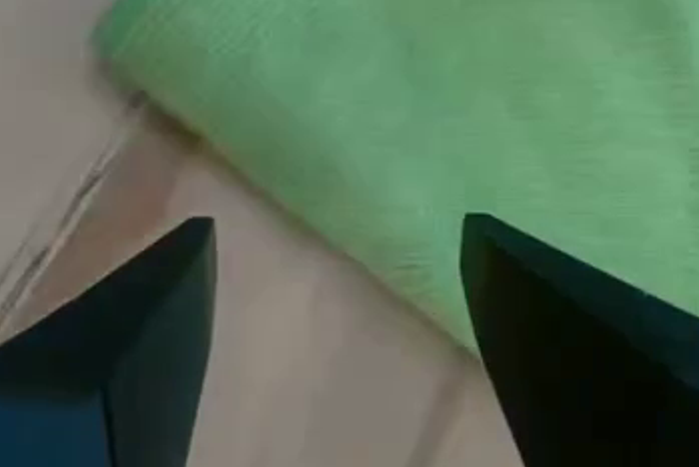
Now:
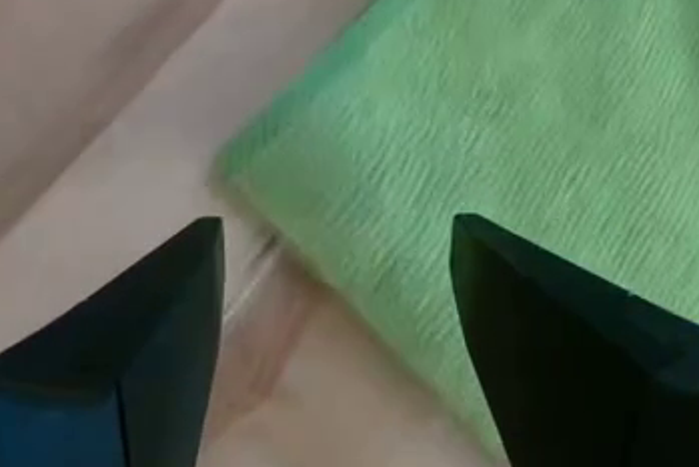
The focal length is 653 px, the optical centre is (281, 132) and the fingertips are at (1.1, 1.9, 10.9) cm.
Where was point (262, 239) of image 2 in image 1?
[128, 96]
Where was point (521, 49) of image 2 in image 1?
out of view
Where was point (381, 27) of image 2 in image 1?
out of view
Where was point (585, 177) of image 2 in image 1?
[480, 31]
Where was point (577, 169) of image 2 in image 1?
[471, 24]
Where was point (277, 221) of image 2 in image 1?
[155, 92]
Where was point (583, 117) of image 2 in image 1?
out of view
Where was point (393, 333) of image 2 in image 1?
[285, 195]
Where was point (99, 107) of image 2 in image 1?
out of view
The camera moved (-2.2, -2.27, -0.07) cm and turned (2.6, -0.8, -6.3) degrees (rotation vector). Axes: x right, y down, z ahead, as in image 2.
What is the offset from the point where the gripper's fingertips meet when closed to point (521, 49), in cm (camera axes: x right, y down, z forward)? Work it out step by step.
Match in image 1: out of view, so can't triangulate
Depth by eye ≈ 16.3 cm
Right of the camera = (x - centre x) × depth / focal length = (521 - 281) × 16.3 / 653 = 6.0 cm
Down from the camera = (y - centre y) × depth / focal length = (49 - 132) × 16.3 / 653 = -2.1 cm
From the fingertips = (right, down, depth) - fingertips = (6.0, -2.1, 16.3) - (1.1, 1.9, 10.9) = (4.9, -4.0, 5.4) cm
Between the fingers? no
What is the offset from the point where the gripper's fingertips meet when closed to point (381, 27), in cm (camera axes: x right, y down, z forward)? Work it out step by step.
Match in image 1: out of view, so can't triangulate
Depth by eye ≈ 15.5 cm
Right of the camera = (x - centre x) × depth / focal length = (381 - 281) × 15.5 / 653 = 2.4 cm
Down from the camera = (y - centre y) × depth / focal length = (27 - 132) × 15.5 / 653 = -2.5 cm
From the fingertips = (right, down, depth) - fingertips = (2.4, -2.5, 15.5) - (1.1, 1.9, 10.9) = (1.3, -4.4, 4.6) cm
Between the fingers? no
